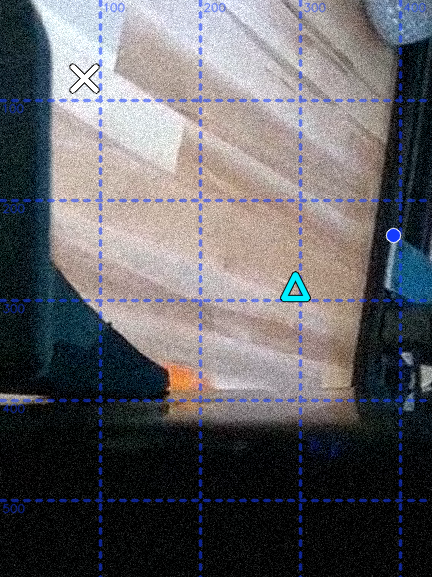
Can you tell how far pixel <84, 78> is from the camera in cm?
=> Maybe 30.1 centimetres.
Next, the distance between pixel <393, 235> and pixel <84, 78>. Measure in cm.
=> Looks like 30.6 centimetres.
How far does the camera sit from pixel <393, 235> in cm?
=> About 47.5 centimetres from the camera.
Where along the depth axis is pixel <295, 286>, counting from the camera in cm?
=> I'd say 41.4 centimetres.
